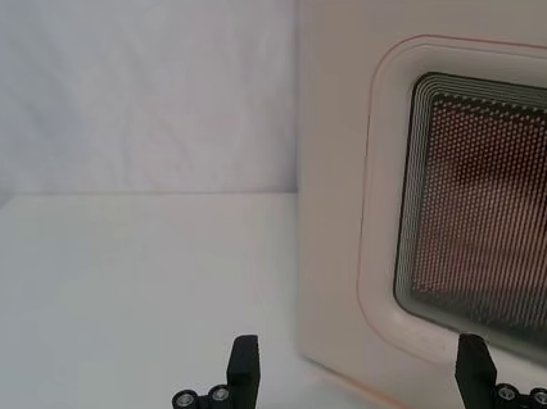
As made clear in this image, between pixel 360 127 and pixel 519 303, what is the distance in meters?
0.12

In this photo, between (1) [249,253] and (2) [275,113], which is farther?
(2) [275,113]

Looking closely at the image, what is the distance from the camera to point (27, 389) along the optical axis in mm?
338

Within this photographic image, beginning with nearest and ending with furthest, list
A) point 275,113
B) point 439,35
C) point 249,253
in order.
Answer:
1. point 439,35
2. point 249,253
3. point 275,113

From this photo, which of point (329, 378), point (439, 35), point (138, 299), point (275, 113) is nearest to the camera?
point (439, 35)

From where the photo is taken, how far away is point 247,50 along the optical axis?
519 millimetres

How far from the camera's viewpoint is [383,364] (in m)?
0.31

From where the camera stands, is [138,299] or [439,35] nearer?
[439,35]

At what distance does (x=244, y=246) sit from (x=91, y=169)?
205 mm

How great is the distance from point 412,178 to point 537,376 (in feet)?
0.37

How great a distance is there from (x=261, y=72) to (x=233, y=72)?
0.03 meters

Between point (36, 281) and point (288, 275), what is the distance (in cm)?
20.2

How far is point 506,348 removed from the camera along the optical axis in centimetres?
25.4

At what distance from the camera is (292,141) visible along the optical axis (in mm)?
567

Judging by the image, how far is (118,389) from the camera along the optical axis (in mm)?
337

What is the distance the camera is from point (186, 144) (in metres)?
0.56

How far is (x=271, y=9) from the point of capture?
1.641 ft

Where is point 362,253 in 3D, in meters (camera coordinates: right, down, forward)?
(0.050, 0.027, 0.281)

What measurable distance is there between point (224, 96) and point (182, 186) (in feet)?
0.37

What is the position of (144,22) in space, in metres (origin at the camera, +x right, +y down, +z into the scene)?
(-0.125, -0.178, 0.503)

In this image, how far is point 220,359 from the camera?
0.36 meters

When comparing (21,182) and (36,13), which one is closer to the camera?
(36,13)

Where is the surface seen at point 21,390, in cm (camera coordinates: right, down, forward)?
(-15.4, 11.4, 33.7)
